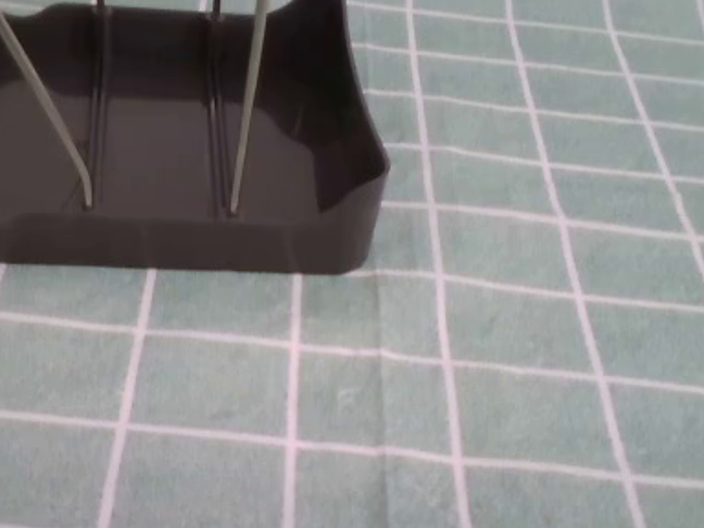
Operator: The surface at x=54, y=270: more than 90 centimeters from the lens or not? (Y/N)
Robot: N
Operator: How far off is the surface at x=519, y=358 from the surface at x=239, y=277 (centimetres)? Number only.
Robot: 9.4
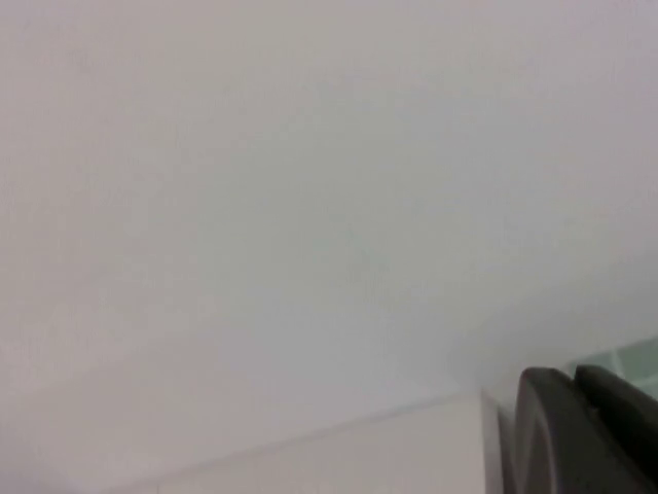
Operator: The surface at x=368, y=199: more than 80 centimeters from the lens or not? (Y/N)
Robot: N
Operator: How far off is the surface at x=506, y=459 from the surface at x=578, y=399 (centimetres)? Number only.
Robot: 54.4
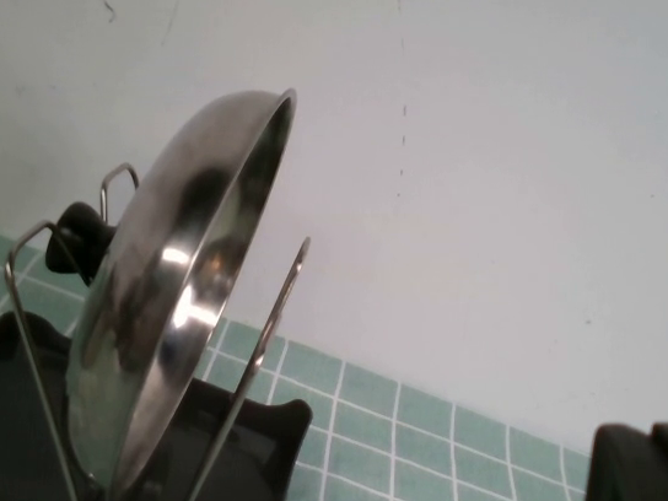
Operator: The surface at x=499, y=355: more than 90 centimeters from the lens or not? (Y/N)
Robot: N
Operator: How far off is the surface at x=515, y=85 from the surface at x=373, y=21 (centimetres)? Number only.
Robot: 10.1
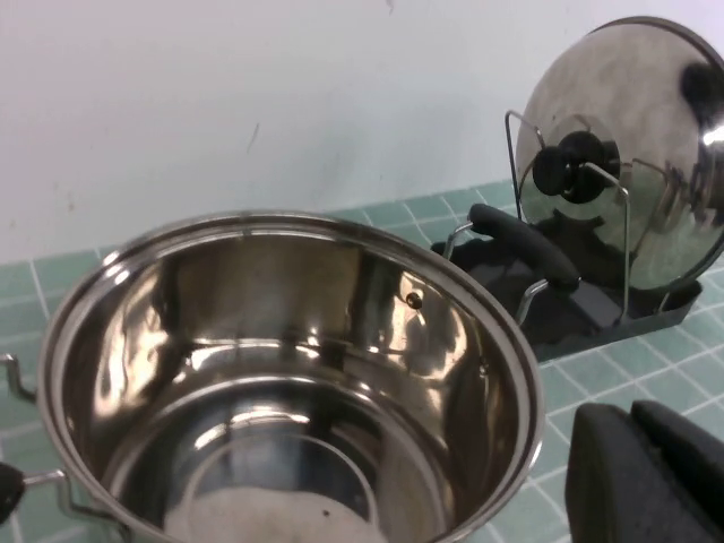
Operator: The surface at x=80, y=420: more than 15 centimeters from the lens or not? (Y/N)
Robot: Y
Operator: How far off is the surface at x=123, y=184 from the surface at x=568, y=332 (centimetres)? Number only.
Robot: 37.3
